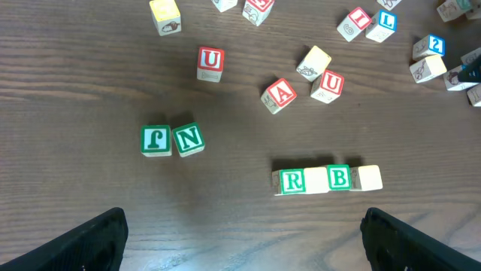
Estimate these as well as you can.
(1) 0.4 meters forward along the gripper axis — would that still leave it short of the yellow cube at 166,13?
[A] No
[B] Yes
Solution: [A] No
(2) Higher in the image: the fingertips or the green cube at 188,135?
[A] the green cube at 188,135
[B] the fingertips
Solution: [A] the green cube at 188,135
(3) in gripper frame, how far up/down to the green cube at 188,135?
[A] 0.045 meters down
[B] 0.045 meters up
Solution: [A] 0.045 meters down
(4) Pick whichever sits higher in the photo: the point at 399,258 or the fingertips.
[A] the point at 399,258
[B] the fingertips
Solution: [B] the fingertips
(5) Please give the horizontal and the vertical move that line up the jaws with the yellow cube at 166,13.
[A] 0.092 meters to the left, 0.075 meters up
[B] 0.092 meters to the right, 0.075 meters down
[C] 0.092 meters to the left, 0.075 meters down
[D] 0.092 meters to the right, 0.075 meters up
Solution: [A] 0.092 meters to the left, 0.075 meters up
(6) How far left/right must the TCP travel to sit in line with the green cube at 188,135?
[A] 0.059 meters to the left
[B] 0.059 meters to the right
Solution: [A] 0.059 meters to the left
